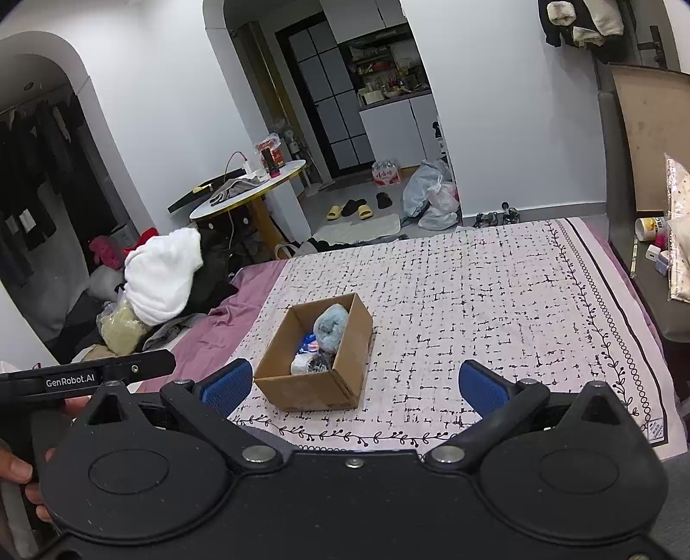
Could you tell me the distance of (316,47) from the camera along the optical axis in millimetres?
2683

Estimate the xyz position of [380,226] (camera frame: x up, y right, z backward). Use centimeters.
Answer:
(37.6, 17.0, -209.0)

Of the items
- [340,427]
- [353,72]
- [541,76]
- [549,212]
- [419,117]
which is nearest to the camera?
[340,427]

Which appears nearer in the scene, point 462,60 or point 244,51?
point 462,60

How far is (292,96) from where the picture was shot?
10.000 feet

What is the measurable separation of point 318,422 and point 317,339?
14.8 centimetres

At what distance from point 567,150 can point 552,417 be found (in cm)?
177.3

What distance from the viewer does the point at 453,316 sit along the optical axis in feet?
1.949

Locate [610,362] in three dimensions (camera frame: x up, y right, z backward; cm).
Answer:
(-11.8, 38.8, -36.3)

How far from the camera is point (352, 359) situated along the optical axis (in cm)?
49.0

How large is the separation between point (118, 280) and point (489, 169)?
8.990ft

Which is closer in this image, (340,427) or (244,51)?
(340,427)

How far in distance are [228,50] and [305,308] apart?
1.949 metres

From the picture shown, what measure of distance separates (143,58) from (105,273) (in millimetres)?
1711

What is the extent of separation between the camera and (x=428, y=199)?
1799 millimetres

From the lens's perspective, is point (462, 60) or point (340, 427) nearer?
point (340, 427)

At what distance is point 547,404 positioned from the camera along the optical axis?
0.076 meters

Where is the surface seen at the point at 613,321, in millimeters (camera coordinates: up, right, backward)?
(-63, 442, -417)

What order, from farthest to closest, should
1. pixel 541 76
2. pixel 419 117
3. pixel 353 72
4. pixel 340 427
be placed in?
pixel 353 72, pixel 419 117, pixel 541 76, pixel 340 427

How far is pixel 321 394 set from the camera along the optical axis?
46.3cm

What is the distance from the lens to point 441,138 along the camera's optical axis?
5.782 feet

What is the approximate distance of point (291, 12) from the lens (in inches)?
96.23

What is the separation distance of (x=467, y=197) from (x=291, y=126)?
2357mm
